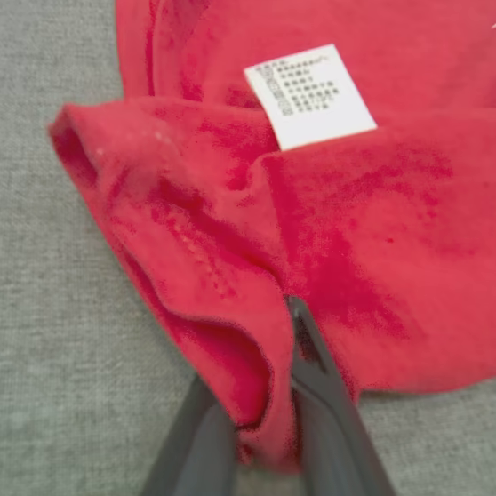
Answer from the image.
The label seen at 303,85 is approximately 1.0 inches in width.
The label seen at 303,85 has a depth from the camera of 4.3 inches.
